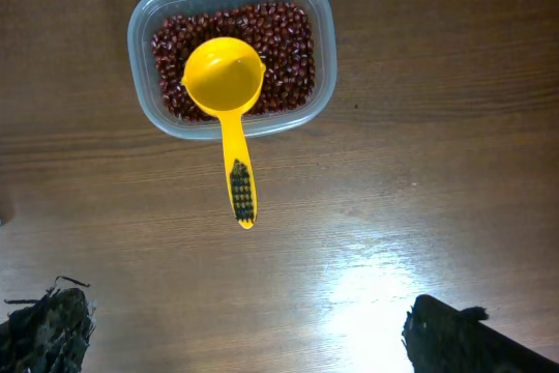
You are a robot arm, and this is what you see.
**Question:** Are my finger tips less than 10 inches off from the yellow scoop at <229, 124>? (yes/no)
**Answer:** Yes.

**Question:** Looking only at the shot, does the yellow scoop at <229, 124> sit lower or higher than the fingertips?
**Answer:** Higher.

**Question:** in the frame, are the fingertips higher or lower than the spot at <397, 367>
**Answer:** Higher.

